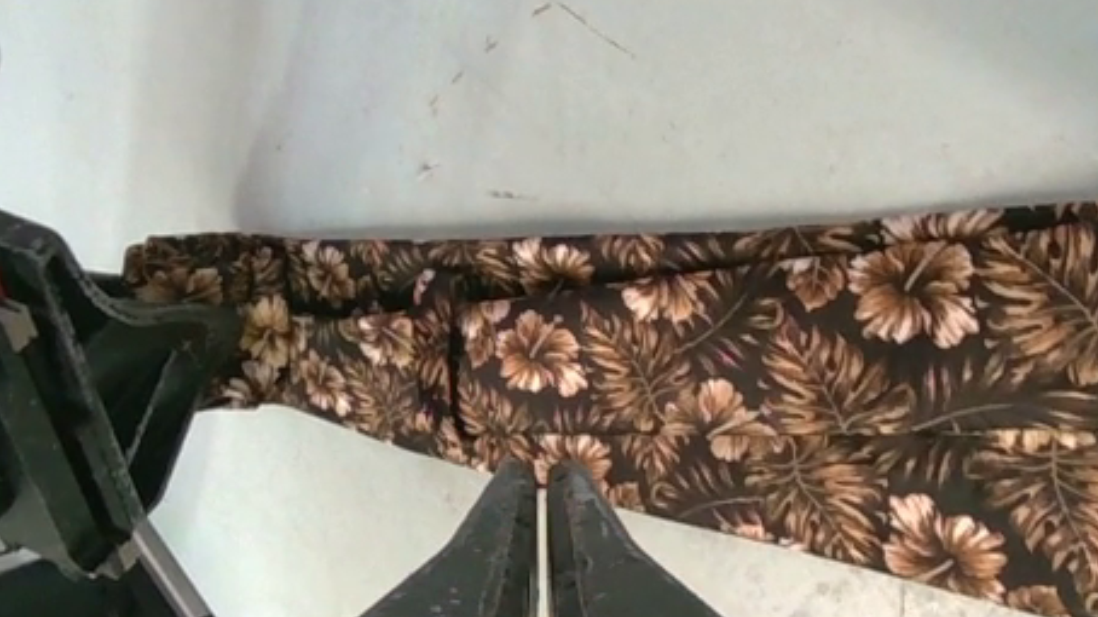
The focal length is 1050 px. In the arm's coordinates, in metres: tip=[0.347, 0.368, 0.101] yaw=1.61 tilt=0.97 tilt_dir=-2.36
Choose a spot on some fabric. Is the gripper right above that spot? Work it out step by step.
Fabric: at (908, 395)
Where the gripper would land: (827, 378)
Offset right in the picture ≈ 0.016 m
Offset up in the picture ≈ -0.001 m
Picture right, in the arm's axes = (cos(yaw), sin(yaw)) = (cos(1.61), sin(1.61)) = (-0.039, 0.999)
Picture up, in the arm's axes = (-sin(yaw), cos(yaw)) = (-0.999, -0.039)
Move = offset right * picture right + offset up * picture up = 0.016 * (-0.039, 0.999) + (-0.001) * (-0.999, -0.039) = (0.000, 0.016) m
New position = tip + move = (0.347, 0.368) + (0.000, 0.016) = (0.347, 0.384) m
Distance to move = sqrt(0.000^2 + 0.016^2) = 0.016 m
Lined up (within 0.02 m)? 0.016 < 0.02, so yes
